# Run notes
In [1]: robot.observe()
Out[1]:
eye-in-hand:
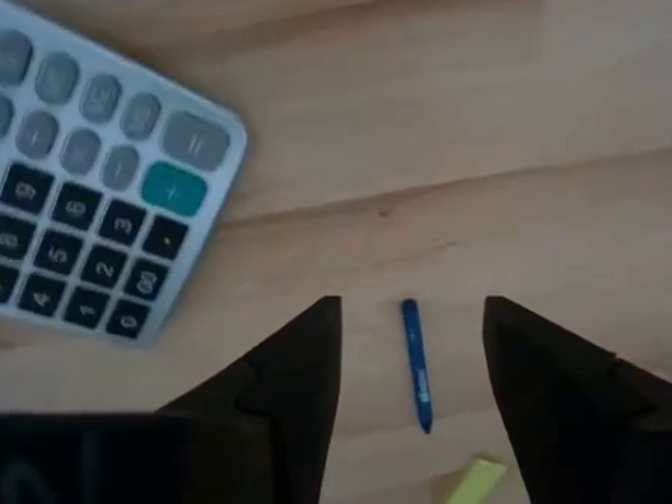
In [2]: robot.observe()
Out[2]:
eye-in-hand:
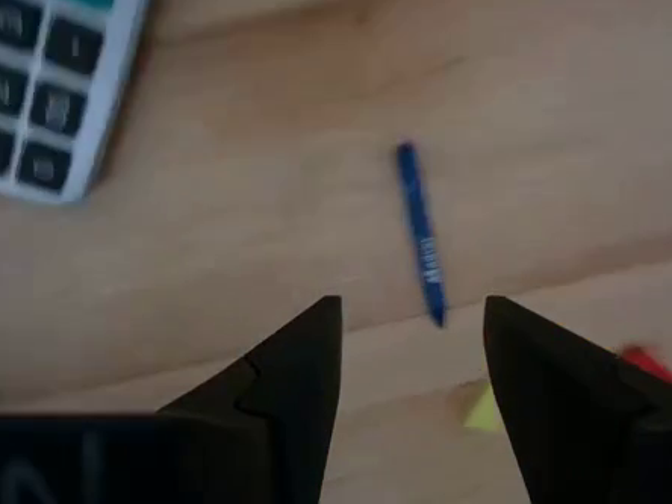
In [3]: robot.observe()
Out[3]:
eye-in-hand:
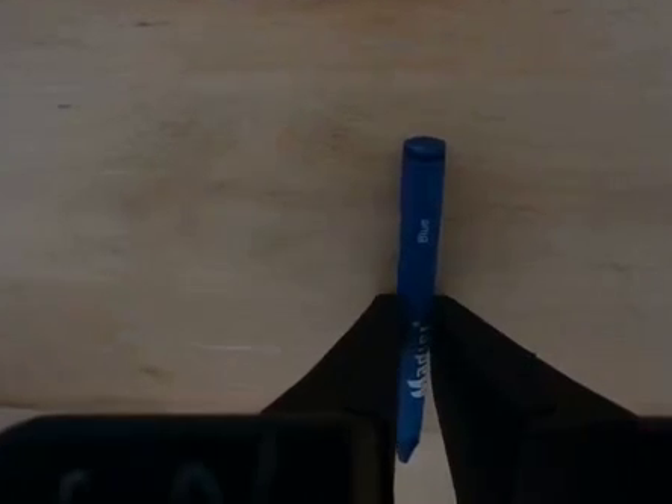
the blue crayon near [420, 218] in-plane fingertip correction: Left 2 mm, up 27 mm.
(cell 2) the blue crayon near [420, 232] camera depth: 214 mm.
